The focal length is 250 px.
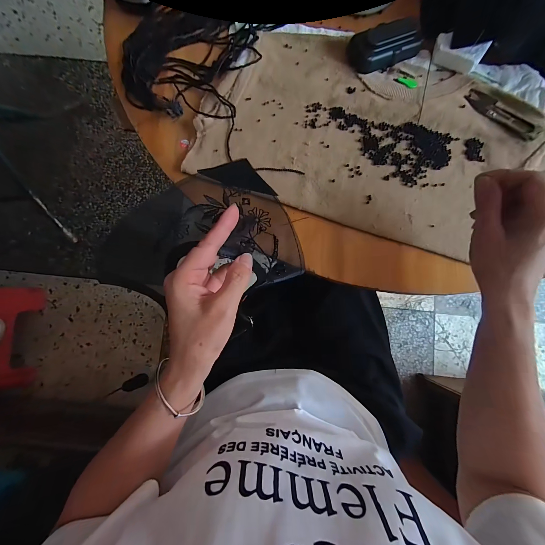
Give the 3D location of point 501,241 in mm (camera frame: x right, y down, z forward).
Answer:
(209, -28, 227)

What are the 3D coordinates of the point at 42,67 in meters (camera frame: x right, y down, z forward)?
(-1.058, -0.944, 1.148)

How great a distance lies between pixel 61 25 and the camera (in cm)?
121.4

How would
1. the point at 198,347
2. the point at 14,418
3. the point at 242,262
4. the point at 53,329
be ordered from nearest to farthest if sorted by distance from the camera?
the point at 198,347 → the point at 242,262 → the point at 14,418 → the point at 53,329

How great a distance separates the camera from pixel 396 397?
39.8 cm

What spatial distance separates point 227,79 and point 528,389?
50.5 centimetres

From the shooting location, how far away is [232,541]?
0.156m

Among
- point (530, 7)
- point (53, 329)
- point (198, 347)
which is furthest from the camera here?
point (53, 329)

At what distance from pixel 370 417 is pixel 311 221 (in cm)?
28.8

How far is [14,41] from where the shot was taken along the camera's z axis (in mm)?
1194

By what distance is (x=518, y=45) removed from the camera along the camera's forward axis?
33.5cm

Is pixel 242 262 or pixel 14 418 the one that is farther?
pixel 14 418

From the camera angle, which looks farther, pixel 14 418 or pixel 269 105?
pixel 14 418

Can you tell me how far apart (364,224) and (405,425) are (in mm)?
311

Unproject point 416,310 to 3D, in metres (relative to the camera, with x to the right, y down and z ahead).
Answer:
(0.596, 0.158, 1.035)

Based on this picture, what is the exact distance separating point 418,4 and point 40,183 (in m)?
1.373

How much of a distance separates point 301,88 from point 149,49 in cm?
24.0

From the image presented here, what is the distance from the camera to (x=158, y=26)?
1.251ft

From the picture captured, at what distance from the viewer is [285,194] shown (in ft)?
1.103

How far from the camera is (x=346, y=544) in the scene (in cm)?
16.5

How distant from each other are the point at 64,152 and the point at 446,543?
1563 millimetres

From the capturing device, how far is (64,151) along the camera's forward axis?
1094mm
